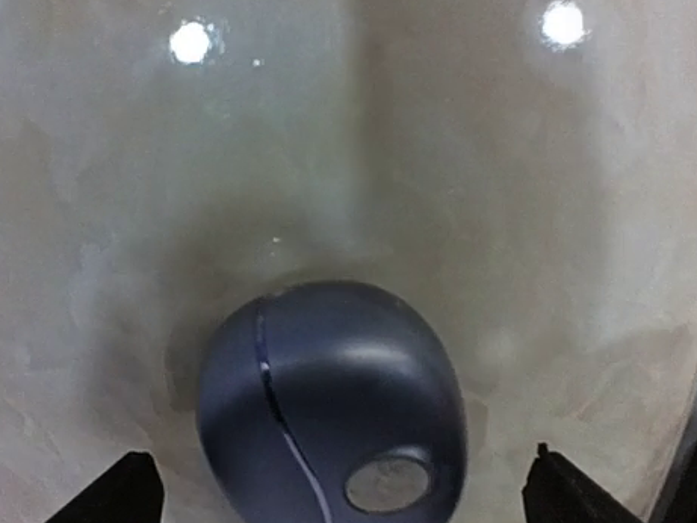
Query: Please report the distance between the lens and the surface at 97,12. Answer in mm. Answer in JSON.
Result: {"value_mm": 74}
Query: Please report the distance between the lens and the surface at 313,457. Answer in mm. Answer in JSON.
Result: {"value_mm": 78}
Query: Please report the distance between the lens and the surface at 626,292. Answer in mm. Answer in JSON.
Result: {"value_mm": 101}
